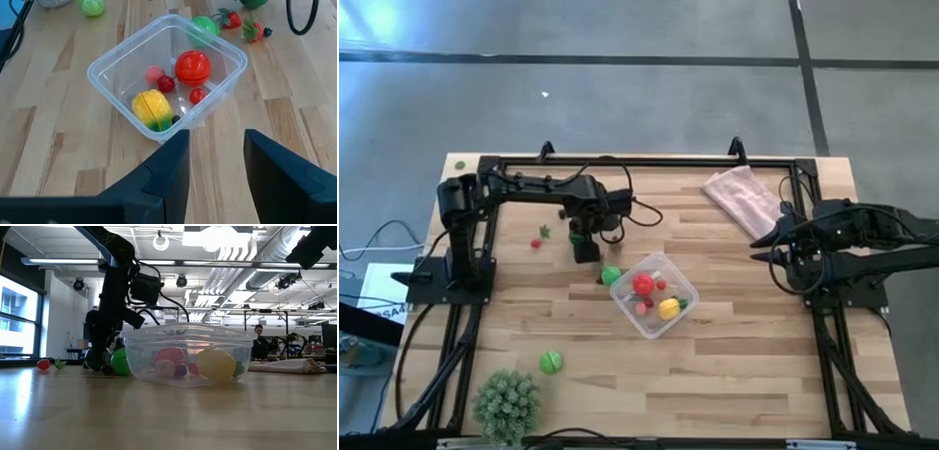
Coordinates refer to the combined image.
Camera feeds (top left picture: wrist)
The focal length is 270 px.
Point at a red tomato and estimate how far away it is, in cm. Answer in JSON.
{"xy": [193, 66], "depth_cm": 39.1}
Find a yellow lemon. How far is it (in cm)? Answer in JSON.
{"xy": [150, 104], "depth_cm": 35.8}
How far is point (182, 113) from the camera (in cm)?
39.0
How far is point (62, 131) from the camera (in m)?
0.388
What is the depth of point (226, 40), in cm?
46.9
